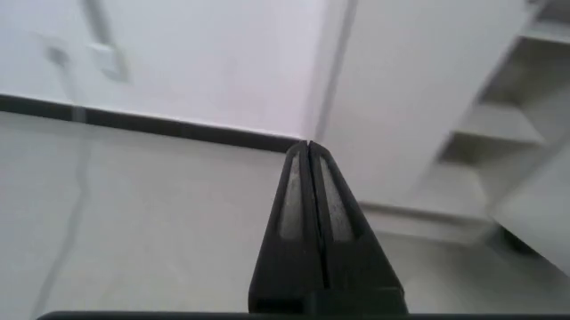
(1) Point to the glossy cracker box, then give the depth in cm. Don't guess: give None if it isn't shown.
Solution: None
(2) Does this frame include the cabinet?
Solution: yes
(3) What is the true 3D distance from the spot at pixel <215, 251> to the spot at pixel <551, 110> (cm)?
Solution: around 78.8 centimeters
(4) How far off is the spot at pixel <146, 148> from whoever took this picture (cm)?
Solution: around 87.7 centimeters
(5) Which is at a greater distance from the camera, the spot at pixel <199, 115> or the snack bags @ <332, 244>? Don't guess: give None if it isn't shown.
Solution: None
